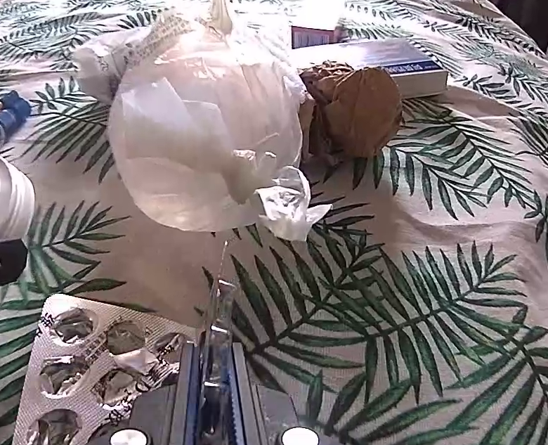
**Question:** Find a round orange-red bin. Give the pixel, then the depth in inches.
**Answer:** Not in frame.

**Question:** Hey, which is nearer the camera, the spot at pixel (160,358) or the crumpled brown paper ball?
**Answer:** The spot at pixel (160,358).

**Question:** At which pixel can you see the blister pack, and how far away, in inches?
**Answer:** (98,376), 4.8 in

